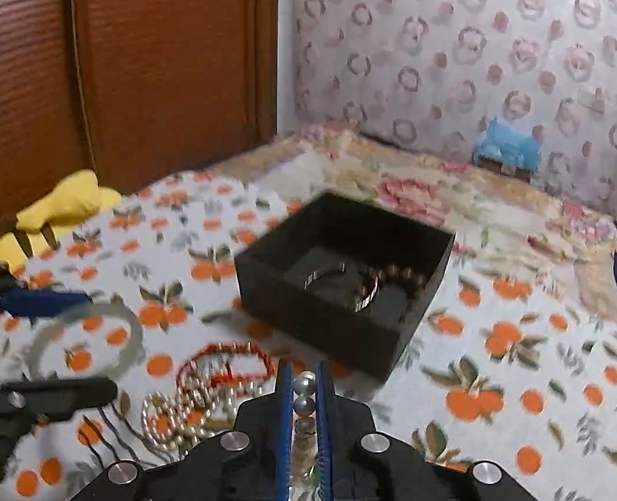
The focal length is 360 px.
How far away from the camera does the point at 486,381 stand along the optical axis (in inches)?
8.98

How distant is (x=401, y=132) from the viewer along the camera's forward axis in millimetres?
2072

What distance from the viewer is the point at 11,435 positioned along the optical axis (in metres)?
0.087

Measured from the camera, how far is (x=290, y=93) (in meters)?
2.296

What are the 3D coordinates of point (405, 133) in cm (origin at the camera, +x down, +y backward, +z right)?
(-72.2, -206.0, 59.0)

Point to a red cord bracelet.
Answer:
[227, 357]

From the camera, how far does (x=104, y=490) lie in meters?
0.054

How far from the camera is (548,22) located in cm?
129.1

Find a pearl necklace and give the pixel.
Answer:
(304,406)

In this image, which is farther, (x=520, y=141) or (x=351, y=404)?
(x=520, y=141)

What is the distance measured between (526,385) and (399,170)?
3.809ft

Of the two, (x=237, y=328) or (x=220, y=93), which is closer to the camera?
(x=237, y=328)

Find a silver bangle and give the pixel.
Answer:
[323, 273]

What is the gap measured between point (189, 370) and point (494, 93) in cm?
206.9

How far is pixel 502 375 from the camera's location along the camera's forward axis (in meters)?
0.231

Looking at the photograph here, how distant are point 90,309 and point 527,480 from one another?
295 mm

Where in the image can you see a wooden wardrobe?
[14, 65]

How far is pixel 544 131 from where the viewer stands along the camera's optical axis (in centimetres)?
161.2

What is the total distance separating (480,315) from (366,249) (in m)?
0.120

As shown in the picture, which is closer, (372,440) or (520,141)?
(372,440)

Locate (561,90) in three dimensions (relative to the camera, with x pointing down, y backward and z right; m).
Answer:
(-0.901, -1.447, 1.354)
